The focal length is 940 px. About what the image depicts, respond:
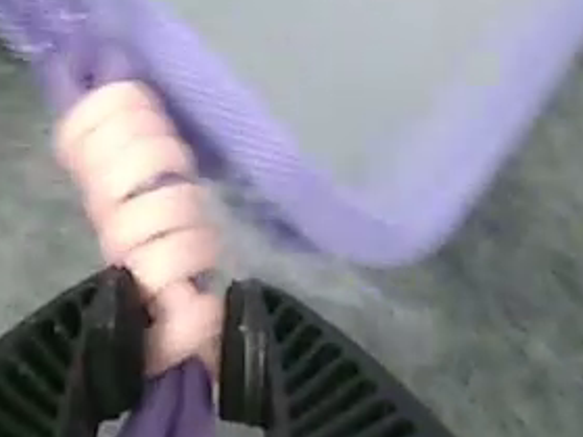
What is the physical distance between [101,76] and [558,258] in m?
0.168

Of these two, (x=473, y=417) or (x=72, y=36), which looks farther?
(x=473, y=417)

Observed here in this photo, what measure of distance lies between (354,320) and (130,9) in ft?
0.446

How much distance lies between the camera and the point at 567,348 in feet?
0.917

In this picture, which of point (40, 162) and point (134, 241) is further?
point (40, 162)

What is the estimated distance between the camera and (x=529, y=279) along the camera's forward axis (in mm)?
278

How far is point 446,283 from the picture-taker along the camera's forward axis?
0.895 feet

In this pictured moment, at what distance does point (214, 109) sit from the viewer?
161 millimetres

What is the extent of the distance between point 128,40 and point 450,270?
144mm

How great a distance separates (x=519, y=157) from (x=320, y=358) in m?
0.175

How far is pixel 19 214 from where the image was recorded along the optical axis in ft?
0.822

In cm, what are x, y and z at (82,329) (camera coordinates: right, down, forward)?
(-2.6, 1.4, 11.8)

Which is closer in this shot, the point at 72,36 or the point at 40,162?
the point at 72,36

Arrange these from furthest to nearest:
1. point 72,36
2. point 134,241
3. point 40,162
point 40,162, point 72,36, point 134,241

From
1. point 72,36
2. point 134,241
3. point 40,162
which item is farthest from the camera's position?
point 40,162

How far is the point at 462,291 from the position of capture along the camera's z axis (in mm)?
274

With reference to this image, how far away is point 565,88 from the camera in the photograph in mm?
280

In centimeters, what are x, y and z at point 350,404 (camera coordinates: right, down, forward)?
(0.7, 2.1, 11.1)

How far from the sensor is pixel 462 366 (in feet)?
0.898

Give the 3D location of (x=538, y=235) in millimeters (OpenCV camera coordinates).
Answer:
(72, 5, 278)

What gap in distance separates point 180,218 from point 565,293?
0.562ft

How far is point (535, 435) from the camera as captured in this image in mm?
278

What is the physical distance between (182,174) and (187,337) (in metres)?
0.029
